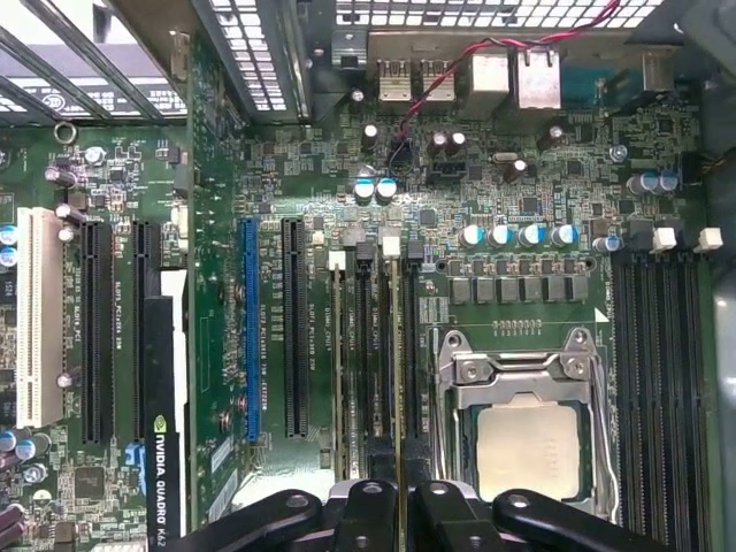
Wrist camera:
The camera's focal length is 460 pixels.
Estimate the real-world distance between point [260, 185] and the CPU socket seen at [528, 437]. No need to be exact. Reply in plain English. Answer: The vector from point [260, 185] to the CPU socket seen at [528, 437] has a length of 0.16 meters.
Camera distance of point [552, 506]? No need to be exact. Reply in plain English. Answer: Point [552, 506] appears at a camera distance of 0.10 meters.
Point [260, 185] or point [224, 28]: which one is farther away from the camera? Reply in plain English. Answer: Depth comparison of point [260, 185] and point [224, 28]: the farther is point [260, 185].
